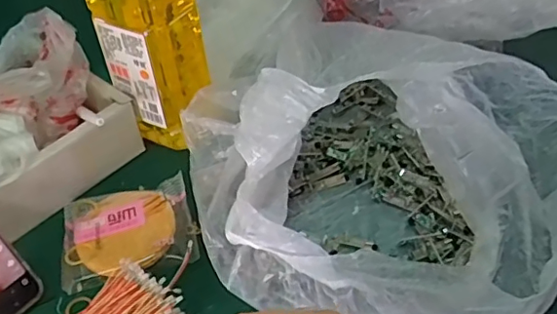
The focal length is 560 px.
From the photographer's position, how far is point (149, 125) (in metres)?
0.544

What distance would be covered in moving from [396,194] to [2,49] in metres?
0.429

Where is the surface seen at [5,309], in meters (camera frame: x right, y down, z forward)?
(-0.208, 0.116, 0.410)

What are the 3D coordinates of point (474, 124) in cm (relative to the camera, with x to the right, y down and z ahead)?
(15.5, -2.6, 45.5)

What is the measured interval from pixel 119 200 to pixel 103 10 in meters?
0.168

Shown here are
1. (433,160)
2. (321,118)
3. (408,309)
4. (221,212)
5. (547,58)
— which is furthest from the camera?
(547,58)

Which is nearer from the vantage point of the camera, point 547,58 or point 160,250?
point 160,250

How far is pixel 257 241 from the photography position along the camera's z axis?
391 mm

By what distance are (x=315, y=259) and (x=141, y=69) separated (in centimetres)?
23.0

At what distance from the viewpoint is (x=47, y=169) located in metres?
0.465

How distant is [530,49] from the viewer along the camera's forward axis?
678 mm

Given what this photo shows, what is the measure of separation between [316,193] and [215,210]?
10.3cm

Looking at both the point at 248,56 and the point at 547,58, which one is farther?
the point at 547,58

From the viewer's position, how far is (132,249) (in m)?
0.443

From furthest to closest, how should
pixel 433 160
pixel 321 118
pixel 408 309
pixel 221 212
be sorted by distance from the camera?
pixel 321 118 → pixel 433 160 → pixel 221 212 → pixel 408 309

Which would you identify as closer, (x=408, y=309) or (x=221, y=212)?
(x=408, y=309)

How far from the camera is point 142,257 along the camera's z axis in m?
0.438

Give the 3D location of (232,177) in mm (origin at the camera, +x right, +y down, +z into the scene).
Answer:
(-37, 16, 437)

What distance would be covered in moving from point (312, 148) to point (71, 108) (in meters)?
0.233

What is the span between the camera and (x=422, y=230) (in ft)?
1.492

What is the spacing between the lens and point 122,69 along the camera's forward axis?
1.644 feet

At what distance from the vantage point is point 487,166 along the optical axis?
0.445 metres

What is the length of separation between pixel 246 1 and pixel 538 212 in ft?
1.221
